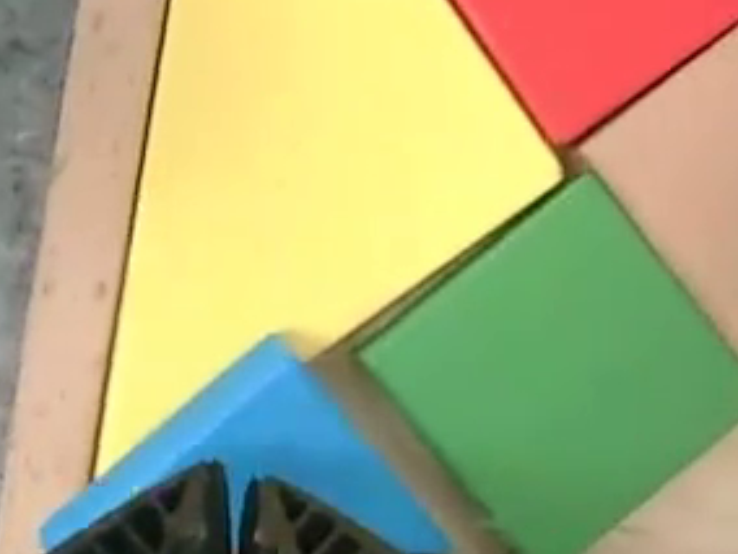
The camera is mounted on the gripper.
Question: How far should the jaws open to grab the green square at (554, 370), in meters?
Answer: 0.036 m

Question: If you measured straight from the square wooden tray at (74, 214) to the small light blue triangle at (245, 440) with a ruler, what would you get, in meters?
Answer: 0.034 m

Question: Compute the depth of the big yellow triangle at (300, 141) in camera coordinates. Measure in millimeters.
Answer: 142 mm

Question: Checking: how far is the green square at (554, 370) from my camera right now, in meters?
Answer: 0.144 m

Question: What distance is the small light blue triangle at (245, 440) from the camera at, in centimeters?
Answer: 13.5 cm

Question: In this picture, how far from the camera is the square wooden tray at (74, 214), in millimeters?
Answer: 139 mm

